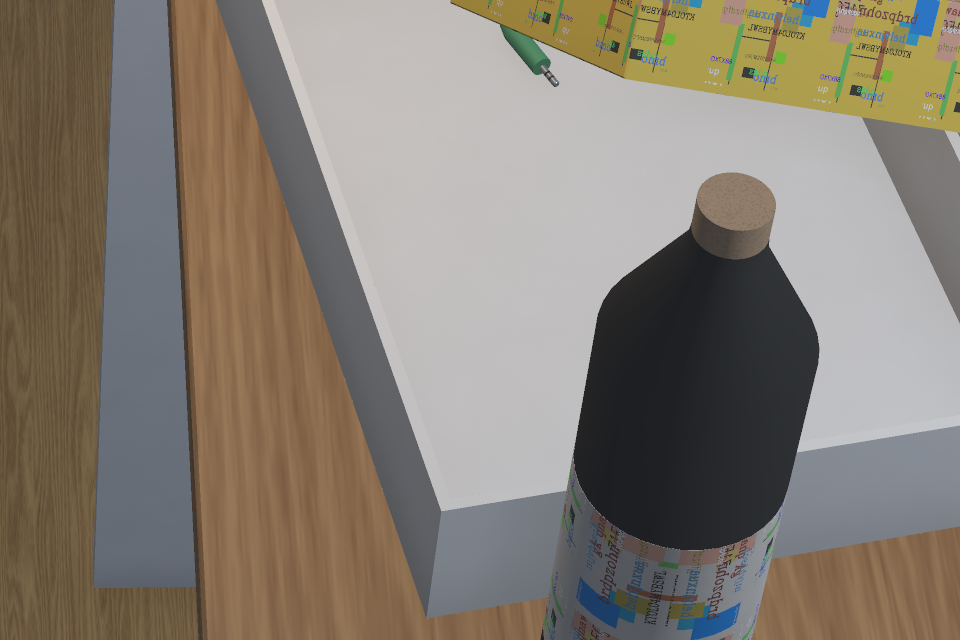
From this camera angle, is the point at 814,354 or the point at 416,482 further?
the point at 416,482

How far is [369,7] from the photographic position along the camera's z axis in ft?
6.504

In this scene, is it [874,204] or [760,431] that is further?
[874,204]

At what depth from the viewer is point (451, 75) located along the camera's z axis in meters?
1.956

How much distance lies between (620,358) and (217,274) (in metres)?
0.377

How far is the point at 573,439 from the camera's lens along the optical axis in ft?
5.932

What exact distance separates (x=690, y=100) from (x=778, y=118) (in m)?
0.044

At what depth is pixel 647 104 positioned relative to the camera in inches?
76.99

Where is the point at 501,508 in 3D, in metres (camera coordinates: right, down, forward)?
(0.009, 0.080, 1.691)

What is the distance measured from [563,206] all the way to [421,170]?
7.1 cm

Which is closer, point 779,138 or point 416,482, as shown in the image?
point 416,482

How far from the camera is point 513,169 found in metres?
1.918

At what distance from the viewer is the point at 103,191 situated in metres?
3.165

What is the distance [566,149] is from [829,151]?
0.428 feet

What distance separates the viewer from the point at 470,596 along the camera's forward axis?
173.3 cm

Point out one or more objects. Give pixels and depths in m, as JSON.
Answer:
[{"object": "bottle", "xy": [686, 434], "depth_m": 1.524}]

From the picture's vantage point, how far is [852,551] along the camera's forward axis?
178.4cm

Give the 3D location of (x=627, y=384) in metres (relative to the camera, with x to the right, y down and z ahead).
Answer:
(0.057, 0.025, 1.525)
